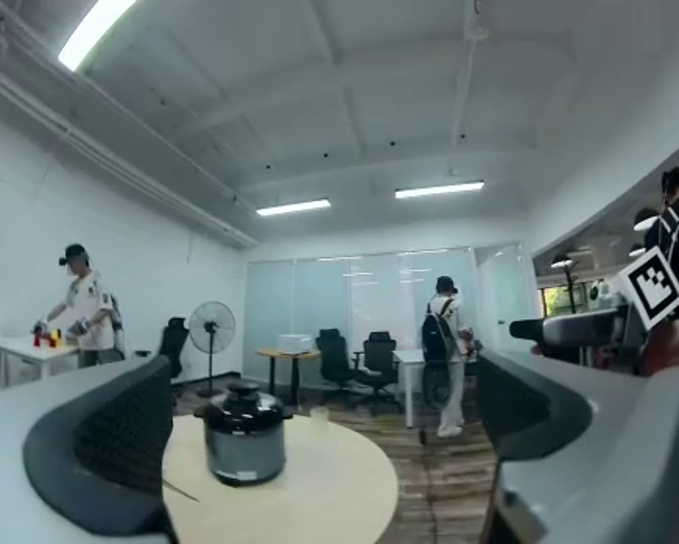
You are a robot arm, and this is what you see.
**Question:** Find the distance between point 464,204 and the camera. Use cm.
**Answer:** 402

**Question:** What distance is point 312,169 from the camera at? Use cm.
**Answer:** 367

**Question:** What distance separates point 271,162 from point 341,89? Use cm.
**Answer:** 190

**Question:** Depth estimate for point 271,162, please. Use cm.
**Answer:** 375

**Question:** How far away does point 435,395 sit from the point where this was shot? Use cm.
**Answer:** 210

